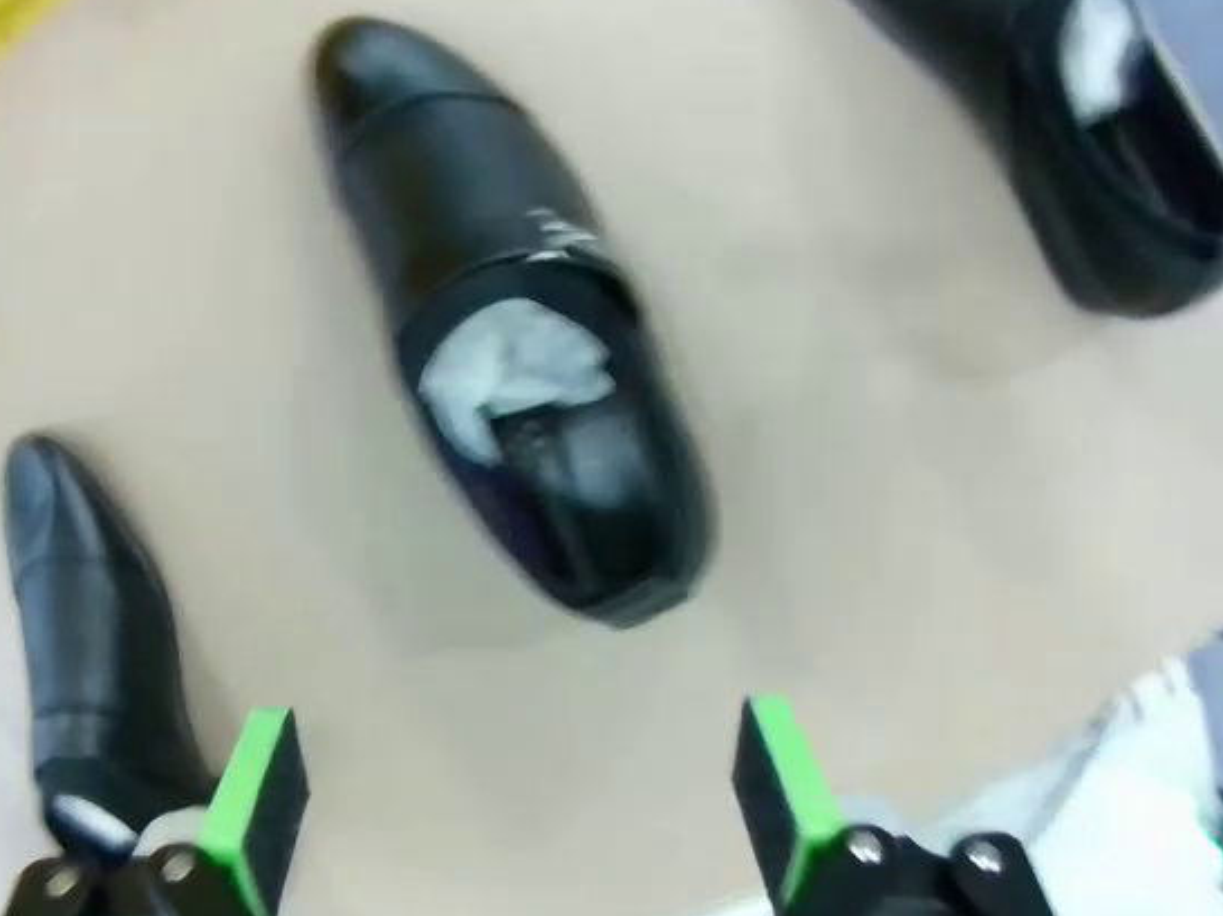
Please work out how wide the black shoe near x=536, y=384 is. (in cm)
7.6

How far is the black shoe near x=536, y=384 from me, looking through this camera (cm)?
29.4

